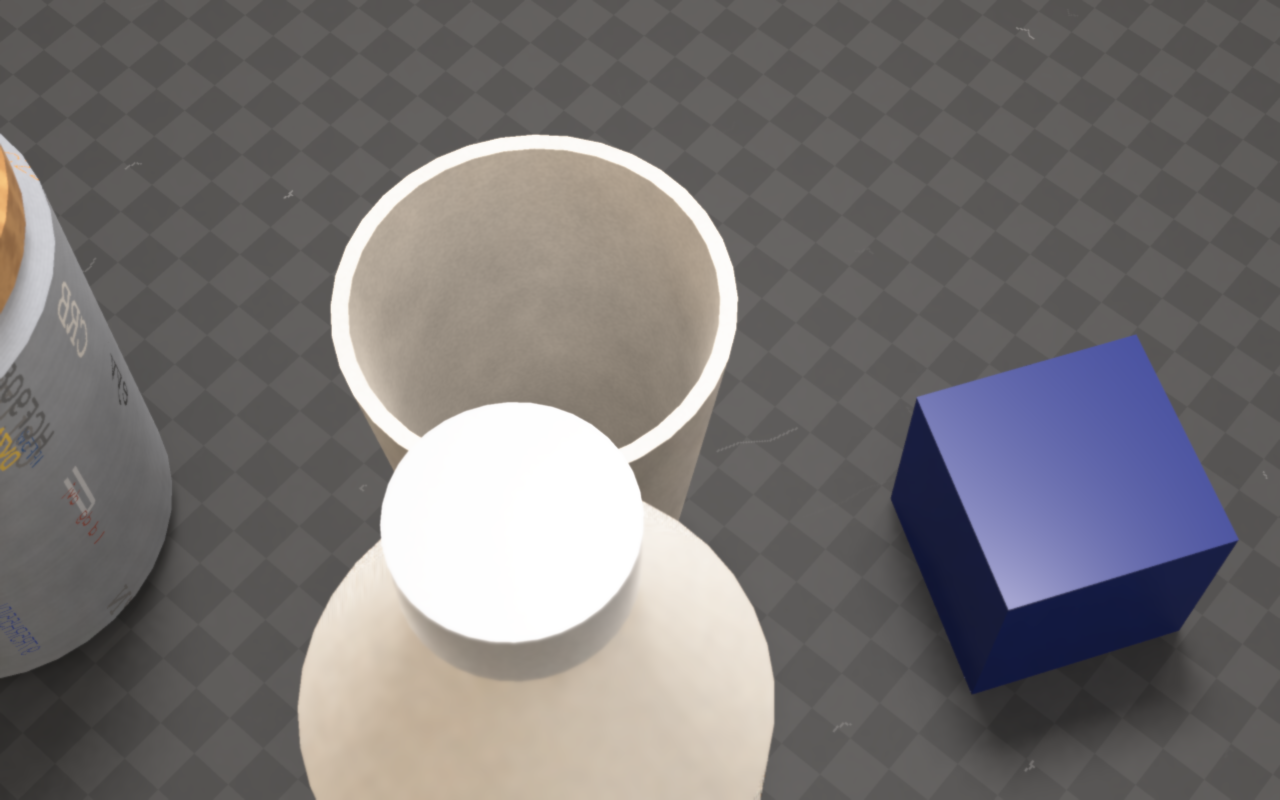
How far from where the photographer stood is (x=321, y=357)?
0.46m

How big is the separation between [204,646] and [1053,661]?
0.18 m

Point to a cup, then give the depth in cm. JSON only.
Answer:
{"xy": [541, 302], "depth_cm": 40.7}

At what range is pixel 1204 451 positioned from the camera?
1.483 ft

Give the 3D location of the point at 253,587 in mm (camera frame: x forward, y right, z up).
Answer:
(437, -85, -41)

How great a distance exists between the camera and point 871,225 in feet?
1.58

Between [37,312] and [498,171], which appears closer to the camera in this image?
[37,312]

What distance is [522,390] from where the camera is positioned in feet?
1.42

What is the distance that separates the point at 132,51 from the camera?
0.51m

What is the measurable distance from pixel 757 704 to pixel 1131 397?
0.16 m

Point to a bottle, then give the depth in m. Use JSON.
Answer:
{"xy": [533, 635], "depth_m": 0.220}

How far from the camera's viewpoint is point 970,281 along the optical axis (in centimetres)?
47.3

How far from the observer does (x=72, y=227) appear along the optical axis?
481mm

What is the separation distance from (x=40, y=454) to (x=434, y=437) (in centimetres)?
15.9

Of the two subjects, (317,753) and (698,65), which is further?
(698,65)

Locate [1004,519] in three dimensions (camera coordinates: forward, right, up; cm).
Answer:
(39.1, 7.2, -2.4)

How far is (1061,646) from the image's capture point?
41.4cm

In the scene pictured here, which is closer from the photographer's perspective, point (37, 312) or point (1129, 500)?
point (37, 312)

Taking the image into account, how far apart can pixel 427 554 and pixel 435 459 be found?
1.2cm
